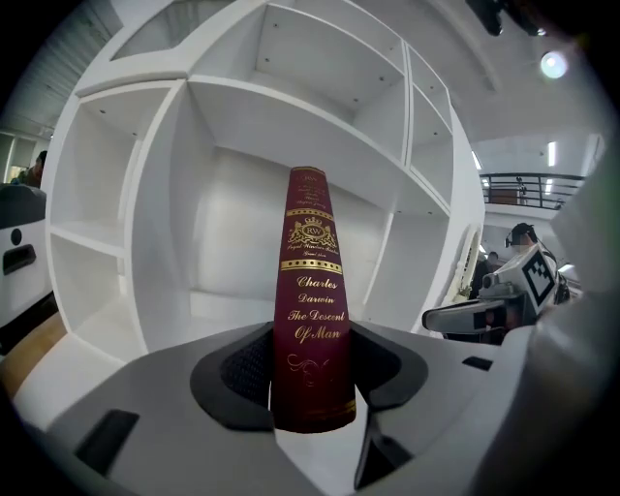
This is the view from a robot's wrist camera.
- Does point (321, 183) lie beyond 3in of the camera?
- Yes
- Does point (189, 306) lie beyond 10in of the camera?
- Yes
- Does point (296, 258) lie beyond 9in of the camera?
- No
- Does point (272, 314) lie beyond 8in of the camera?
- Yes
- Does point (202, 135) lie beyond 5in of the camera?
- Yes
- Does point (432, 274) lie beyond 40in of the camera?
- No
